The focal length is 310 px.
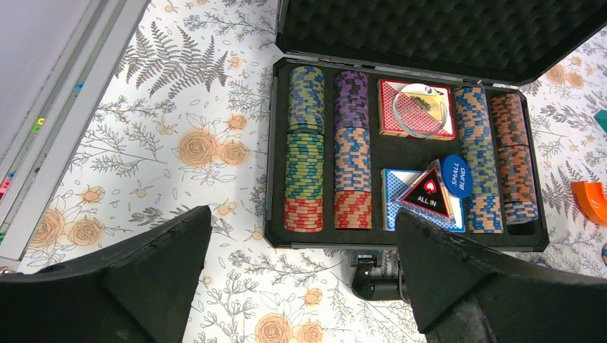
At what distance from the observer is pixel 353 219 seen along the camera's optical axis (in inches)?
11.82

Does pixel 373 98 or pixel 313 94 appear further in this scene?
pixel 373 98

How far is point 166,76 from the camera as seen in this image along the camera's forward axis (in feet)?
1.20

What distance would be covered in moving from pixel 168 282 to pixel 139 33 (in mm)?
373

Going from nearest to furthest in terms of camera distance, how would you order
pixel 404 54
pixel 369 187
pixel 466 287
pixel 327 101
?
pixel 466 287
pixel 369 187
pixel 327 101
pixel 404 54

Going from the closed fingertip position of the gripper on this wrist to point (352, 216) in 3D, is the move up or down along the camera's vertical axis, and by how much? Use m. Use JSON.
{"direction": "down", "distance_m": 0.022}

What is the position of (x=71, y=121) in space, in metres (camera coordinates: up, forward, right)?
(0.060, 0.346, -0.265)

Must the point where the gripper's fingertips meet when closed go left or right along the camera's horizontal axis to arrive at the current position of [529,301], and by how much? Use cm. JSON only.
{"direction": "right", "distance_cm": 4.5}

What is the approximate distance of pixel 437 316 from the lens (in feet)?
0.33

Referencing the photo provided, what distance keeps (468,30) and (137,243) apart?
38.8cm

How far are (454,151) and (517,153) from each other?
0.249 ft

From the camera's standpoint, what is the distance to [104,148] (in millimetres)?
335

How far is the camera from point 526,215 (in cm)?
34.3

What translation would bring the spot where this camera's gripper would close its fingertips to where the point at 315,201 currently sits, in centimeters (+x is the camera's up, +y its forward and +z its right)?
(-0.7, 15.1, 1.2)

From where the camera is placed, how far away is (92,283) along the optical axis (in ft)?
0.22

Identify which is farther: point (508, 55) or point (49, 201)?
point (508, 55)

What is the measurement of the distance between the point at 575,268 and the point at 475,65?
12.28 inches

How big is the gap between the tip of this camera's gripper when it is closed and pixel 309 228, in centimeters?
14.8

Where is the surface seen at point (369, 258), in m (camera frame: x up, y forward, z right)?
(-0.087, 0.320, 0.067)

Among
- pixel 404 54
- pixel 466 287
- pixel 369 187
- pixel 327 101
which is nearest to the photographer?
pixel 466 287

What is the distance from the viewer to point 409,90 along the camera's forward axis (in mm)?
349

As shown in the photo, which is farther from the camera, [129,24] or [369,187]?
[129,24]

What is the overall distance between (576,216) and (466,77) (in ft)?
0.88

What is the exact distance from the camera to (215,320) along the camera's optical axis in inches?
12.55

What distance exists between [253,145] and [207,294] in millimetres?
172

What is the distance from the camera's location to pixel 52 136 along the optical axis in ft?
1.13

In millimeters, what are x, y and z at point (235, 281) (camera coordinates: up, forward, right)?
(-116, 331, -75)
